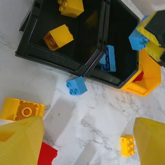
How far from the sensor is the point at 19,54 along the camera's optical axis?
0.197 m

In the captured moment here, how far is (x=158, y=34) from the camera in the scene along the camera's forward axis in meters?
0.190

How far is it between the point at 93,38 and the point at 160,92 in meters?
0.436

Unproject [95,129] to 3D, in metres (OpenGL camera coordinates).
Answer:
(0.031, -0.109, -0.310)

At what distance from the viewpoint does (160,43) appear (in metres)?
0.198

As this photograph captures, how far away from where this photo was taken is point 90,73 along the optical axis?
0.265 m

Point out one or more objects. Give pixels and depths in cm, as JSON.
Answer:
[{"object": "blue lego", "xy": [136, 39], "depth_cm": 24.4}]

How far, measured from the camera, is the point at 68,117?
0.270 meters

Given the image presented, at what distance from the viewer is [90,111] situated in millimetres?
306

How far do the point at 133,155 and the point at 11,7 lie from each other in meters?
0.460

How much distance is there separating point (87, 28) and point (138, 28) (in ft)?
0.320

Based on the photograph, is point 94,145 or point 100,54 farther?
point 94,145

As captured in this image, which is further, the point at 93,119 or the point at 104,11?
the point at 93,119

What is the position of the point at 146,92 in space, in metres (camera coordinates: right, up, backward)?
(0.188, -0.031, -0.386)

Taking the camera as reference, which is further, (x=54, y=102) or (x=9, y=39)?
(x=54, y=102)

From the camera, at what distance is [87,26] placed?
0.271 metres

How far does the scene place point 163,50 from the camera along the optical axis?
0.769 ft

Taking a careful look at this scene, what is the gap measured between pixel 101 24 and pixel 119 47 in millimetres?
124
